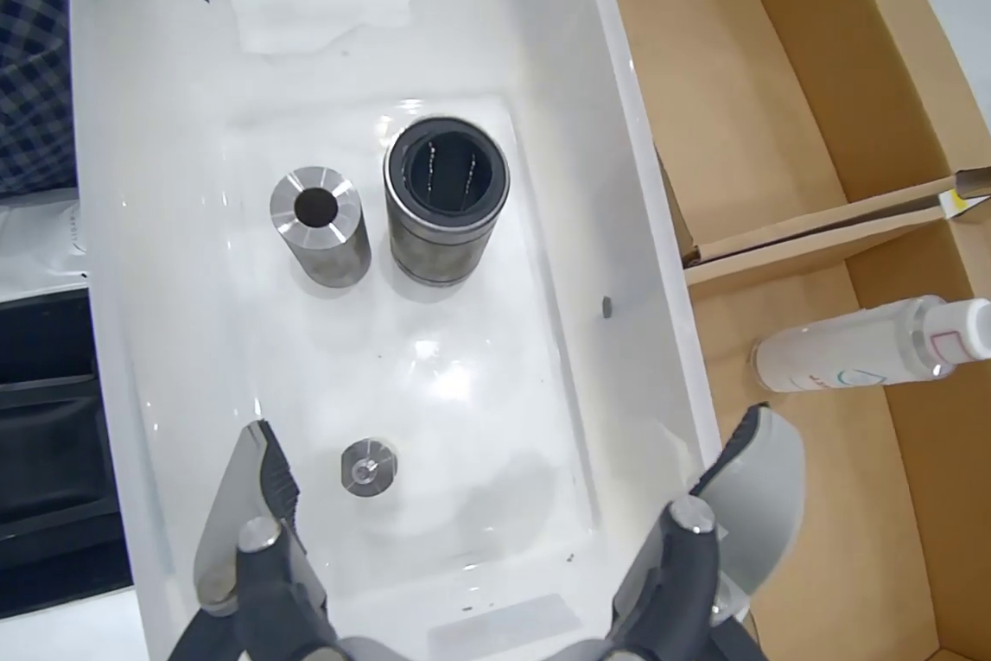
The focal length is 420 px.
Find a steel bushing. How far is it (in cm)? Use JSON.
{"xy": [318, 225], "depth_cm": 18.8}
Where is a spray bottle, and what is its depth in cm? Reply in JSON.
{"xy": [873, 357], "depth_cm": 18.8}
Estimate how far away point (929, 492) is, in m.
0.268
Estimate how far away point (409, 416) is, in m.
0.229
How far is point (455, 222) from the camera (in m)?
0.166
